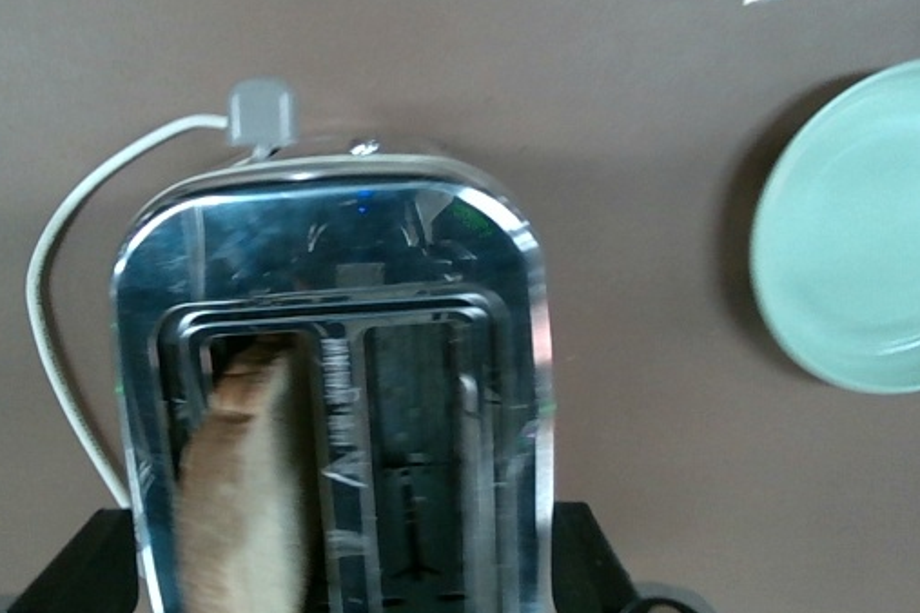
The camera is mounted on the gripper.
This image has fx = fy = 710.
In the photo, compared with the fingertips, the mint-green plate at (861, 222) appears higher.
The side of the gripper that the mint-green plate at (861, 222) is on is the right.
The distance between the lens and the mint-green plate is 42.3 cm.
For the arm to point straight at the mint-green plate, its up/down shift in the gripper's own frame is 6.0 cm up.
